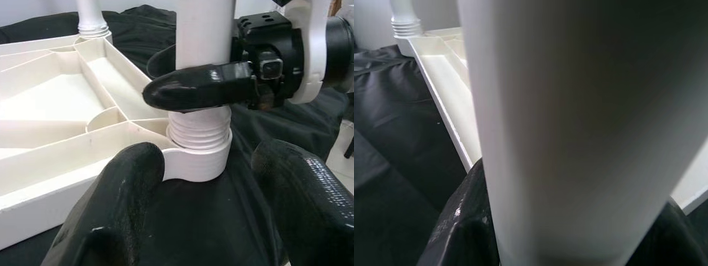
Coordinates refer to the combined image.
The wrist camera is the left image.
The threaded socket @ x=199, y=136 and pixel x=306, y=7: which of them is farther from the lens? The threaded socket @ x=199, y=136.
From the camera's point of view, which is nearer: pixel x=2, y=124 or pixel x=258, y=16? Pixel x=258, y=16.
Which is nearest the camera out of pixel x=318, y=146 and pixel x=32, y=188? Pixel x=32, y=188.
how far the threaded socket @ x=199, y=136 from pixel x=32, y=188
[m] Approx. 0.111 metres.
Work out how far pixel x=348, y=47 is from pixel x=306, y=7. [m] Approx. 0.041 metres.
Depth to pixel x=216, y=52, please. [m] Approx. 0.150 metres.
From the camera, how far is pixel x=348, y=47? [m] Approx. 0.153 metres.
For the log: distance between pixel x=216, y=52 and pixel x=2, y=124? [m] Approx. 0.177 metres.
